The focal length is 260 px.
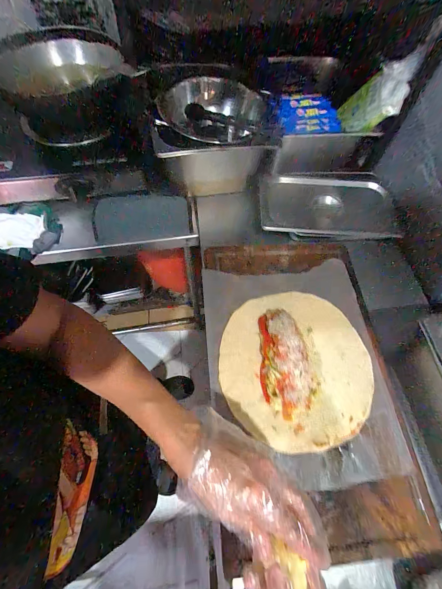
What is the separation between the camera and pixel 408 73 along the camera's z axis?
1.621 feet

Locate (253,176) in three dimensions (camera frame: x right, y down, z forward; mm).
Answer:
(78, -279, 608)

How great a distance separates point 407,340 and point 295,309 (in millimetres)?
218

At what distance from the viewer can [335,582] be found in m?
0.368

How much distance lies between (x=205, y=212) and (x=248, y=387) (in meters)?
0.459

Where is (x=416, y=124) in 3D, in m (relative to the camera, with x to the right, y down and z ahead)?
(0.410, -0.357, 0.540)

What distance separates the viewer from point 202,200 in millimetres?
662

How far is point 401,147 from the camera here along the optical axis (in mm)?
573

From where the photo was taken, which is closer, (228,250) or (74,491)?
(74,491)

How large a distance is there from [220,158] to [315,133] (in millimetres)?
240

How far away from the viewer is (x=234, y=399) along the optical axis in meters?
0.411

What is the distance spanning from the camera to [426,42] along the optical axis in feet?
1.509

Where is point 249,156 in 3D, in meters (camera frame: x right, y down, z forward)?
(0.061, -0.290, 0.542)

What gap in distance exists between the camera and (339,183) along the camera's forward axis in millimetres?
633

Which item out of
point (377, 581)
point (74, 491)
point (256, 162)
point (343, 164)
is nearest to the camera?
point (74, 491)

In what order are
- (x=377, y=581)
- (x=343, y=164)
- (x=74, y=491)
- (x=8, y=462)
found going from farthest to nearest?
1. (x=343, y=164)
2. (x=377, y=581)
3. (x=74, y=491)
4. (x=8, y=462)

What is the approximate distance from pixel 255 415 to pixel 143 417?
0.677 ft

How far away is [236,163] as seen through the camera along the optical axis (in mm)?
547

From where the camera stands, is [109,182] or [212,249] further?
[109,182]

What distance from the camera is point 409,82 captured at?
1.644ft

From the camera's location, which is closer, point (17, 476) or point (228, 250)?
point (17, 476)

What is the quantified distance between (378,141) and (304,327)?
474 millimetres

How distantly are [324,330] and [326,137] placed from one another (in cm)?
43.6
